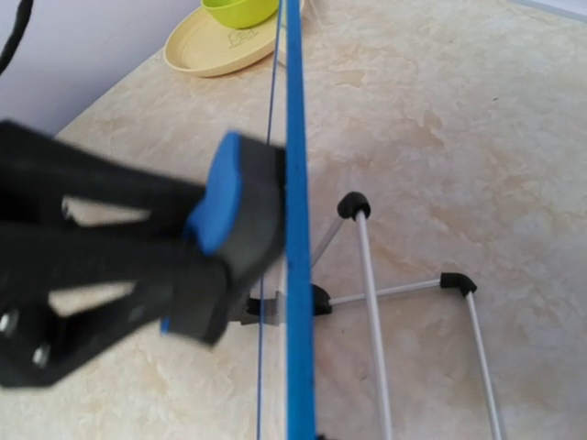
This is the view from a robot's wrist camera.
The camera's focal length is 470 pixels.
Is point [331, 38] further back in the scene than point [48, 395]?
yes
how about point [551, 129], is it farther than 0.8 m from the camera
no
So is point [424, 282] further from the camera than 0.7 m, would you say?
no
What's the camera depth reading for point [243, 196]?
about 0.117 m
